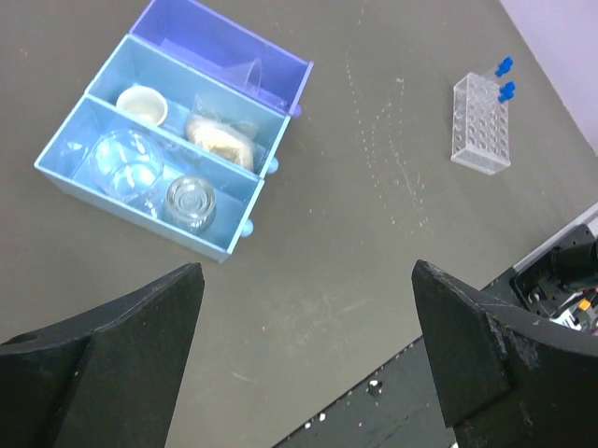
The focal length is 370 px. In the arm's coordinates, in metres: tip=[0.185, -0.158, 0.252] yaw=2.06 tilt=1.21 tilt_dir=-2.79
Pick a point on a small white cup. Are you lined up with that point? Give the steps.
Small white cup: pixel (142, 102)
Where the gripper would land if lowered straight down: (228, 314)
Gap right in the picture ≈ -0.103 m
Gap up in the picture ≈ 0.196 m
Picture right, in the arm's axes = (cos(yaw), sin(yaw)) = (cos(2.06), sin(2.06)) = (-0.470, 0.883)
Picture up, in the arm's axes = (-sin(yaw), cos(yaw)) = (-0.883, -0.470)
Move = gap right · picture right + gap up · picture up = -0.103 · (-0.470, 0.883) + 0.196 · (-0.883, -0.470) = (-0.125, -0.183) m
Target = tip + move = (0.185, -0.158) + (-0.125, -0.183) = (0.060, -0.341) m
Distance to move = √((-0.125)² + (-0.183)²) = 0.222 m
Lined up (within 0.02 m)? 0.222 ≥ 0.02, so no
